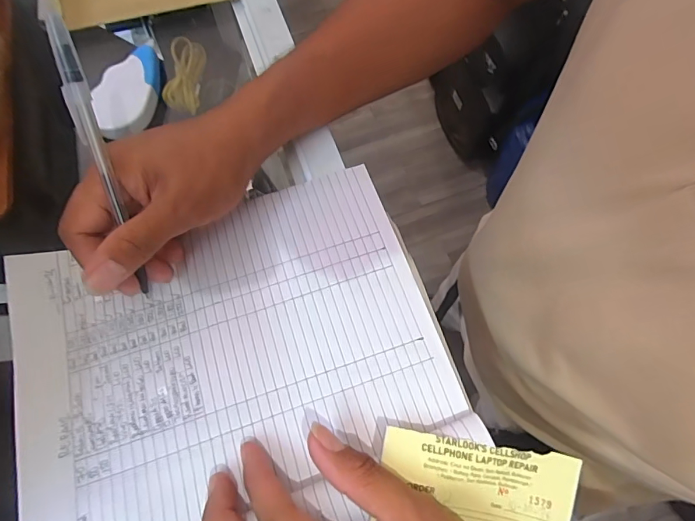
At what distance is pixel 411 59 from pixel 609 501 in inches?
17.35

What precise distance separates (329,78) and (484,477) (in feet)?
0.871

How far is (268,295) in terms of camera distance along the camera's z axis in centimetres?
28.1

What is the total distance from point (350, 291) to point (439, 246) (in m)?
1.190

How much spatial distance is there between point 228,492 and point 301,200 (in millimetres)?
187

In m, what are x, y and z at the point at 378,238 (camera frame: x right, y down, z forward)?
(0.020, -0.015, 0.293)

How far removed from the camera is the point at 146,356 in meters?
0.267

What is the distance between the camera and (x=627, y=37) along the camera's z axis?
0.198 meters

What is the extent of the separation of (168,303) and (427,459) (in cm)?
18.3

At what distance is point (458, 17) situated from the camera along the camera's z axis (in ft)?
1.083

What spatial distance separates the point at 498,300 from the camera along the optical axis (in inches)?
12.46

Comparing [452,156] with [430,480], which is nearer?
[430,480]

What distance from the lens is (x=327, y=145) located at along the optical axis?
33.1 centimetres

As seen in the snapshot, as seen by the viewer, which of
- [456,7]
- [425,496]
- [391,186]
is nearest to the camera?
[425,496]

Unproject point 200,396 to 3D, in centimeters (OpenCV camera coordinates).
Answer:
(-8.6, 8.0, 25.8)

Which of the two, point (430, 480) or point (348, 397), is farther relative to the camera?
point (348, 397)

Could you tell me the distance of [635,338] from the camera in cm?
20.0

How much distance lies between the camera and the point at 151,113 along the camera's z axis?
0.338 metres

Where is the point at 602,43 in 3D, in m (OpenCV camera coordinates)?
(0.127, -0.108, 0.219)

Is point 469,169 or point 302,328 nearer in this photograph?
point 302,328

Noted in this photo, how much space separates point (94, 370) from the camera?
0.872 feet

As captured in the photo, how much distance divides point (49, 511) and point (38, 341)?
9.8cm

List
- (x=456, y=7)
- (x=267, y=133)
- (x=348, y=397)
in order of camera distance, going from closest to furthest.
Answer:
1. (x=348, y=397)
2. (x=267, y=133)
3. (x=456, y=7)
